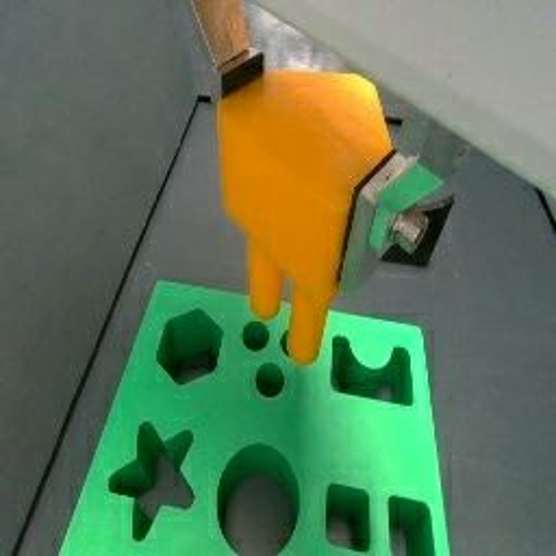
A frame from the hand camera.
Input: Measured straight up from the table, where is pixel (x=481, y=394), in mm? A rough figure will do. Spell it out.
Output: Zero millimetres
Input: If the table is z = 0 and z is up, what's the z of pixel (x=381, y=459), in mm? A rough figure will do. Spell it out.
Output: Forty-nine millimetres
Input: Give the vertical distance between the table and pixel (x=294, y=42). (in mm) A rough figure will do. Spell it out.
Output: Sixty-three millimetres
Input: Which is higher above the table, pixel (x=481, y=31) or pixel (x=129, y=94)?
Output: Pixel (x=481, y=31)
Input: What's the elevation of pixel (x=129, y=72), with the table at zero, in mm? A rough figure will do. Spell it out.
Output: Seventy-eight millimetres
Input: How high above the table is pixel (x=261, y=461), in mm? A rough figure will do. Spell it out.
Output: Twenty-six millimetres
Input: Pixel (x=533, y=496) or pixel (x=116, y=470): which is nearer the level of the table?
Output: Pixel (x=533, y=496)
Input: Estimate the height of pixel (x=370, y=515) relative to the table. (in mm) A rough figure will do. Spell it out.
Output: Forty-nine millimetres
